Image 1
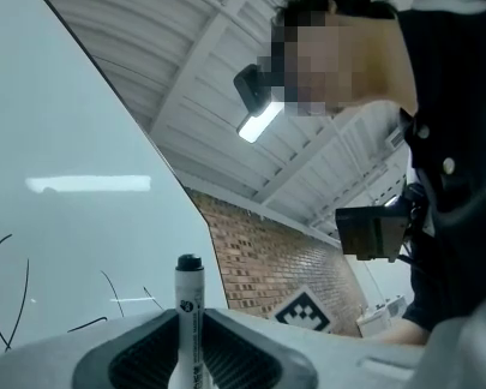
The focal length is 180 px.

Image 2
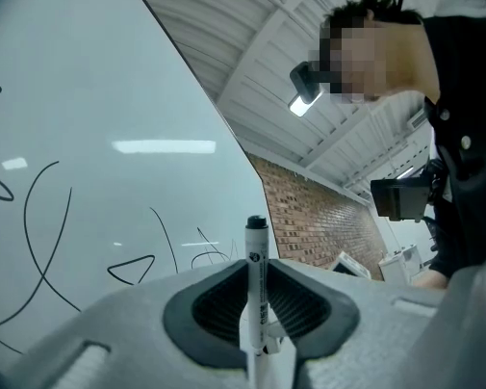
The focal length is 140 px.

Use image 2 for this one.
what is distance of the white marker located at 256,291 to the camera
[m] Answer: 0.10
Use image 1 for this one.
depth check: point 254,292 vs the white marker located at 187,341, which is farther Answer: point 254,292
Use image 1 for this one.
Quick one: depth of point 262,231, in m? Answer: 2.55
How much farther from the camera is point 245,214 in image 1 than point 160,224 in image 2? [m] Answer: 2.39
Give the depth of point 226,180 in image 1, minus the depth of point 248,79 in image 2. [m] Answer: 1.23
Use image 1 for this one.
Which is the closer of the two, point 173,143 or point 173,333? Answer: point 173,333
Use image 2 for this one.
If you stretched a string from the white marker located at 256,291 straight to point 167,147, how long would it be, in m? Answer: 0.20
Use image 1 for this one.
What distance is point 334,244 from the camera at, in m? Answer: 4.47
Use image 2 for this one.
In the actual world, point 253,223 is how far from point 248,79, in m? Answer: 1.88
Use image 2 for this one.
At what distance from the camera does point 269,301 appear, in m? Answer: 0.10
